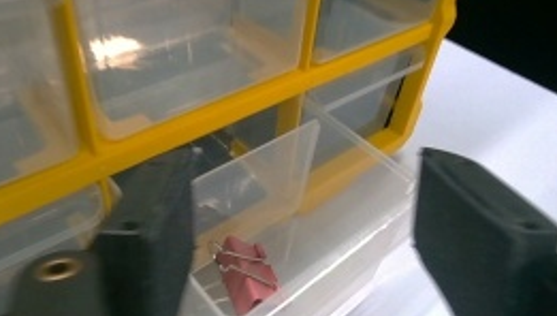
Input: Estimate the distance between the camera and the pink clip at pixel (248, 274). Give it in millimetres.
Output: Approximately 249 millimeters.
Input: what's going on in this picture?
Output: a dark gripper is in front of a yellow-framed cabinet with clear drawers, one of them pulled open with a pinkish-red binder clip inside.
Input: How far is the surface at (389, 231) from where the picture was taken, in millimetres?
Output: About 206 millimeters from the camera.
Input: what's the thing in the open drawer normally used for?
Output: holding sheets of paper together
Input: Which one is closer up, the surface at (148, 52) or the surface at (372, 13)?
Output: Should be the surface at (148, 52).
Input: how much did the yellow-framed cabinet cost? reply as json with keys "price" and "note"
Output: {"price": null, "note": "can't tell the price from the photo"}
